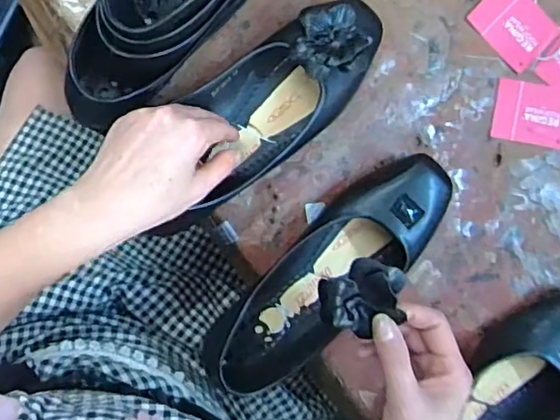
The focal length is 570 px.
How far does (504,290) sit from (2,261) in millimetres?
448

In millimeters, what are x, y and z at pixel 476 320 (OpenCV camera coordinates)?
(184, 104, 565)

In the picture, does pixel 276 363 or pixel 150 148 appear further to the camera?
pixel 276 363

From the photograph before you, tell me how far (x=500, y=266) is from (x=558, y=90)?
0.567ft

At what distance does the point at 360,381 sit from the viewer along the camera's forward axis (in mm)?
543

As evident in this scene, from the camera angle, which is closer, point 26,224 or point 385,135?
point 26,224

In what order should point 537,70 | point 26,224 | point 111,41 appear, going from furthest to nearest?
1. point 537,70
2. point 111,41
3. point 26,224

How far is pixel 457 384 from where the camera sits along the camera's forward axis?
40.5 cm

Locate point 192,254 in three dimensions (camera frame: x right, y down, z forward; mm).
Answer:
(-103, 52, 660)

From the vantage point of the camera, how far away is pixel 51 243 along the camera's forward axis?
0.35 metres

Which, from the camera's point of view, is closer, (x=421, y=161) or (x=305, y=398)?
(x=421, y=161)

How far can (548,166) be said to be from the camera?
57.4 centimetres

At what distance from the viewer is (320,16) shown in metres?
0.46

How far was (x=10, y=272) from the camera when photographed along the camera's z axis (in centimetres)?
34.6

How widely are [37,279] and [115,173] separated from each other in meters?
0.09

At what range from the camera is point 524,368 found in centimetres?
57.8

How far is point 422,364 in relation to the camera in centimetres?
42.8

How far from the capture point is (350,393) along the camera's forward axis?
0.55m

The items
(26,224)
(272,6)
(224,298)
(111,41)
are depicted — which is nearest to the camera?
(26,224)

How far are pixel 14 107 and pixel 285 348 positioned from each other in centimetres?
42.7

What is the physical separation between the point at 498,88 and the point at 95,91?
367mm

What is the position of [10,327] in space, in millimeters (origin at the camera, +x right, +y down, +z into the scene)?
(-251, 111, 509)

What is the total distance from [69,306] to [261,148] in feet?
0.78
